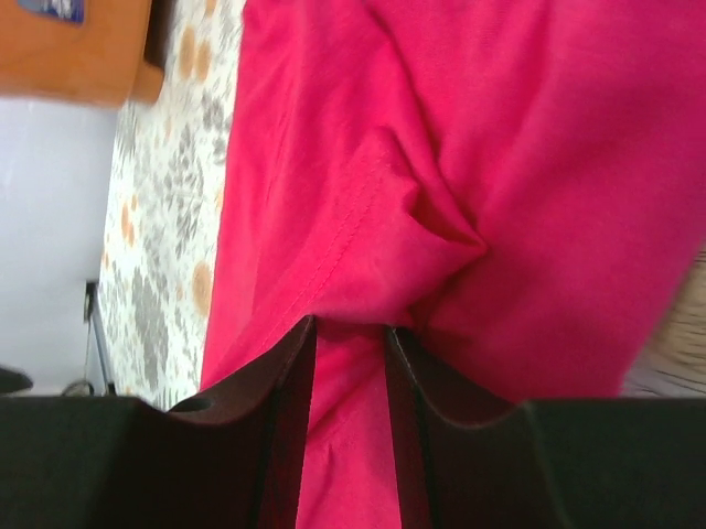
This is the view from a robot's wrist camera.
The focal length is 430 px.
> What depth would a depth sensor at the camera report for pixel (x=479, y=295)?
120 millimetres
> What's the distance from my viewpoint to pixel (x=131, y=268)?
491 millimetres
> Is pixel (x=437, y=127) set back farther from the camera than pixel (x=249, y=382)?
yes
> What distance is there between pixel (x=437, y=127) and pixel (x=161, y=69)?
341 millimetres
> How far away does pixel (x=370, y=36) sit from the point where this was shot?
154 millimetres
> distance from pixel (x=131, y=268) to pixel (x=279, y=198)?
386 millimetres
